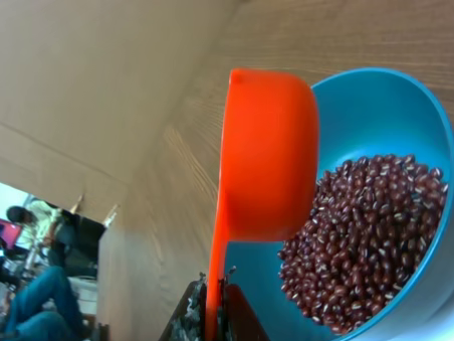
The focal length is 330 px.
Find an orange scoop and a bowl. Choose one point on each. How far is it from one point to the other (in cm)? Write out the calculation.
Orange scoop: pixel (270, 122), depth ≈ 9.6 cm
Bowl: pixel (382, 114), depth ≈ 20.8 cm
Gap in the image plane ≈ 9.1 cm
Depth gap = 20.8 − 9.6 = 11.2 cm
Distance = √(gap in the image plane² + depth gap²) = √(9.1² + 11.2²) = 14.4 cm
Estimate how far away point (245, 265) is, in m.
0.239
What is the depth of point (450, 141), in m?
0.128
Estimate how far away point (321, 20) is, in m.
0.478
